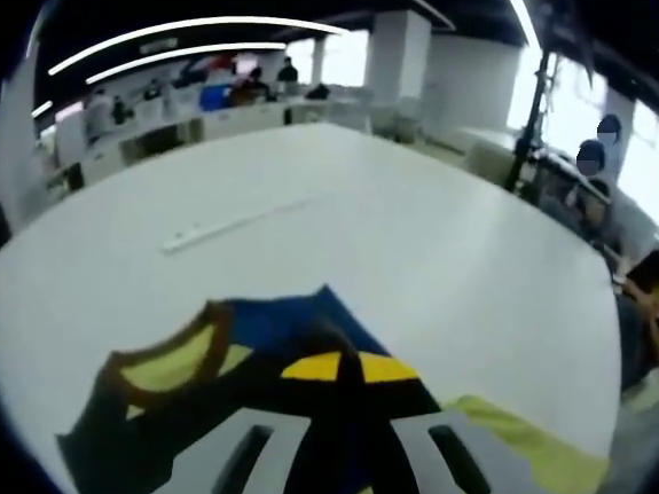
Which is farther from the spot the photo was taken from, pixel (245, 260) or pixel (172, 336)? Pixel (245, 260).
Determine the distance from pixel (266, 155) to pixel (241, 354). [millimetres] No need to be exact. About 529 mm.
What's the depth of pixel (502, 275) in this frame (millimetres)? No need to be exact. About 267 mm.
What depth does the camera see pixel (241, 354) at (millimetres)? No need to be exact. About 172 mm.
How far off is pixel (266, 155) from whoever took this picture (millimetres)? No need to be exact. About 583 mm.
